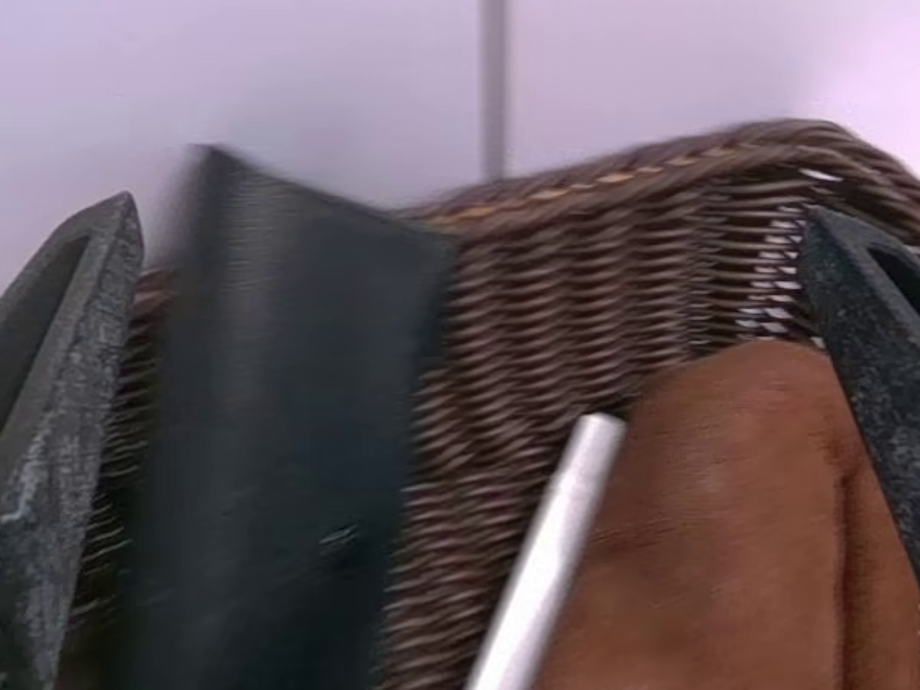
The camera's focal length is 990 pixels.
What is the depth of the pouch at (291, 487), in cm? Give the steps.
Real span ≈ 6.4 cm
Opposite edges: (140, 462), (405, 507)
Span in the image = sqrt((405 - 140)^2 + (507 - 462)^2) = 269 px
Depth = focal length * real span / span in the image = 990 * 6.4 / 269 = 23.6 cm
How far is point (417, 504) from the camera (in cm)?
31.9
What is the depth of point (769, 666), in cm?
22.6
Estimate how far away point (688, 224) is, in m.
0.296
